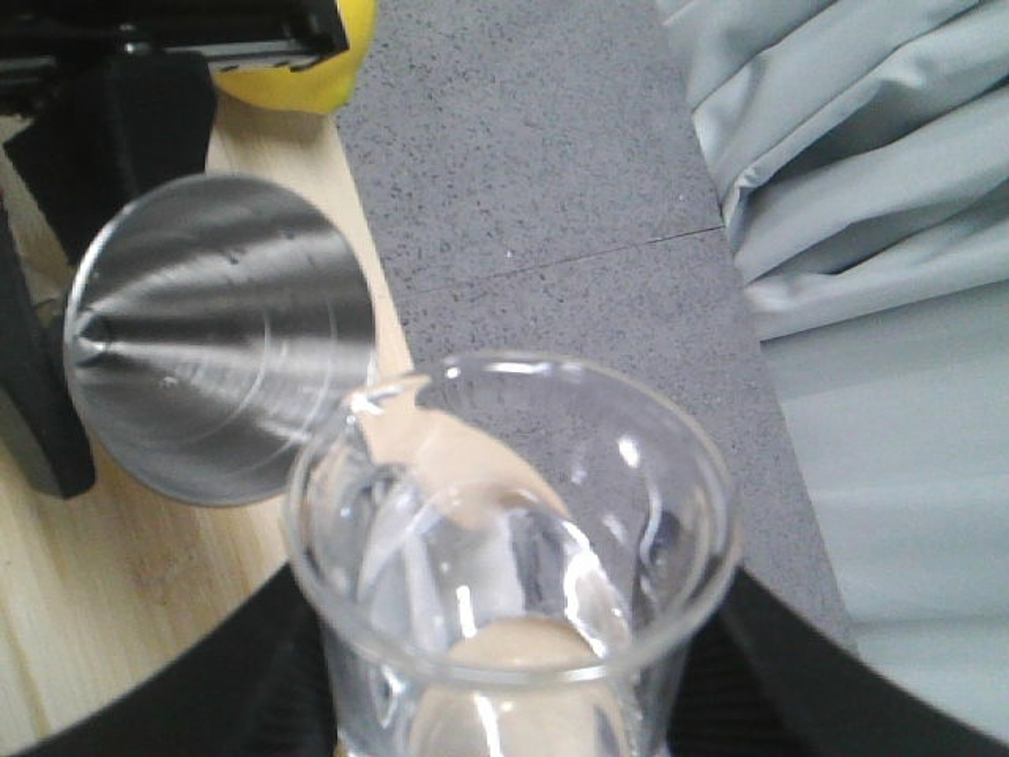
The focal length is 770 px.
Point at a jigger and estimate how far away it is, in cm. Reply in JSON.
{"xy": [218, 330], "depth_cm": 13.1}
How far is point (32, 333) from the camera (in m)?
0.129
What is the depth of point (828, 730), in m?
0.065
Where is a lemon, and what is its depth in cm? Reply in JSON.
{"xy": [320, 87], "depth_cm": 24.5}
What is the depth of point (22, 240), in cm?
20.6
